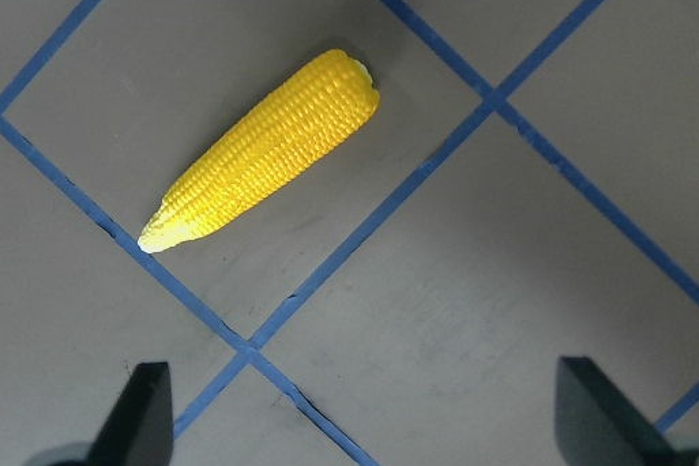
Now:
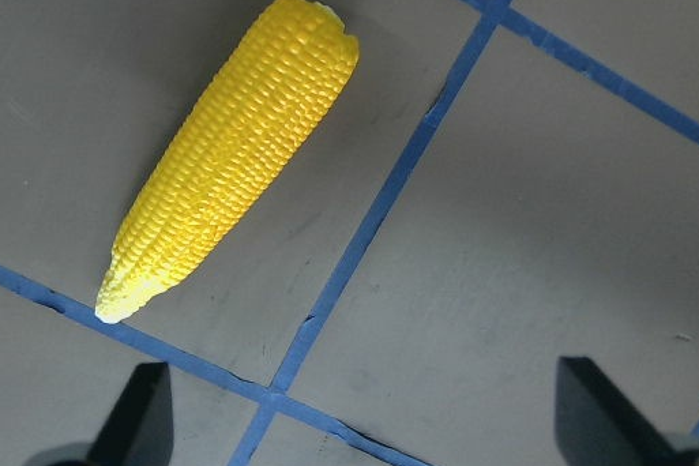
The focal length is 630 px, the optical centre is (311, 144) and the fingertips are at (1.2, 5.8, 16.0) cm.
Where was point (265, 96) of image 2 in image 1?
[299, 116]
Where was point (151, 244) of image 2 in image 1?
[192, 201]
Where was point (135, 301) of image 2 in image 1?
[168, 241]
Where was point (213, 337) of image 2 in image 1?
[217, 289]
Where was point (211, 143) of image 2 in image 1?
[253, 140]
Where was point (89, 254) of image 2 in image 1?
[145, 199]
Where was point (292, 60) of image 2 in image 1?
[325, 96]
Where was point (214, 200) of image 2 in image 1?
[244, 181]
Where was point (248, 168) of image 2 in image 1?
[274, 164]
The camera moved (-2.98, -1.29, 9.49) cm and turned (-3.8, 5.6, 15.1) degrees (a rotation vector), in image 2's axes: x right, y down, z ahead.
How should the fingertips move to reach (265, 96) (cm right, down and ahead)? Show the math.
Match in image 1: (299, 116)
Lens distortion: small
Without the rotation = (299, 116) rotated by (3.8, -5.6, -15.1) degrees = (225, 86)
Parallax in x = 225 - 265 = -40 px
Pixels from centre = 225 - 311 = -86 px
Depth = (focal length * move right - pixels from centre * move ahead) / parallax = (630 * (-2.98) - (-86) * 9.49) / (-40) = (-1877.4 - (-816.14)) / (-40) = -1061.26 / (-40) = 26.5 cm
Right of the camera = (x - centre x) * depth / focal length = (265 - 311) * 26.5 / 630 = -1.9 cm
Down from the camera = (y - centre y) * depth / focal length = (96 - 144) * 26.5 / 630 = -2.0 cm
Offset = (right, down, depth) - fingertips = (-1.9, -2.0, 26.5) - (1.2, 5.8, 16.0) = (-3.1, -7.8, 10.5) cm
Is that point where the fingertips would close? no
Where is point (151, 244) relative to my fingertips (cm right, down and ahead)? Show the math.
Match in image 1: (192, 201)
Lens distortion: small
Without the rotation = (192, 201) rotated by (3.8, -5.6, -15.1) degrees = (142, 198)
Parallax in y = 198 - 244 = -46 px
Pixels from centre = 198 - 144 = 54 px
Depth = (focal length * move down - pixels from centre * move ahead) / parallax = (630 * (-1.29) - 54 * 9.49) / (-46) = (-812.7 - 512.46) / (-46) = -1325.16 / (-46) = 28.8 cm
Right of the camera = (x - centre x) * depth / focal length = (151 - 311) * 28.8 / 630 = -7.3 cm
Down from the camera = (y - centre y) * depth / focal length = (244 - 144) * 28.8 / 630 = 4.6 cm
Offset = (right, down, depth) - fingertips = (-7.3, 4.6, 28.8) - (1.2, 5.8, 16.0) = (-8.5, -1.2, 12.8) cm
Is that point where the fingertips would close? no
